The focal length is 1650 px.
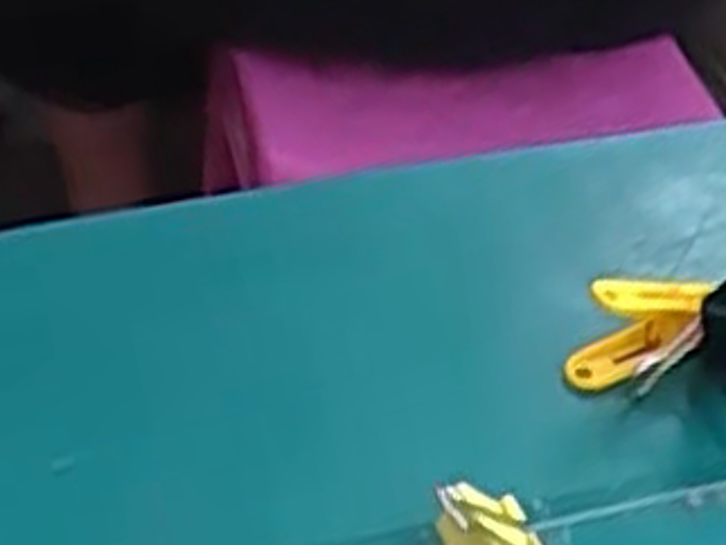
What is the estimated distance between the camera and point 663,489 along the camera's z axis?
16.34 inches

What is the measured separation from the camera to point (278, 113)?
102.1 centimetres

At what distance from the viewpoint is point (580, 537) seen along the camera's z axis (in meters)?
0.397

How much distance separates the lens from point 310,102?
99.5 cm

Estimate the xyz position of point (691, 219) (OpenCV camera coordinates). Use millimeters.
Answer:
(101, -16, 501)

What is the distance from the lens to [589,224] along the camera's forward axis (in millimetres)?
498

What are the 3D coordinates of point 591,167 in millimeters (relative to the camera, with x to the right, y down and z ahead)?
(69, -32, 497)

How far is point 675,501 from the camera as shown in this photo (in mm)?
406

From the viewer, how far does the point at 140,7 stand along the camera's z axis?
1.178 metres

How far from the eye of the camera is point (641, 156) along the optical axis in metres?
0.509

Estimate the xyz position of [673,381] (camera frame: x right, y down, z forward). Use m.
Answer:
(0.084, 0.030, 0.443)

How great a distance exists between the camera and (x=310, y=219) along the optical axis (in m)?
0.453
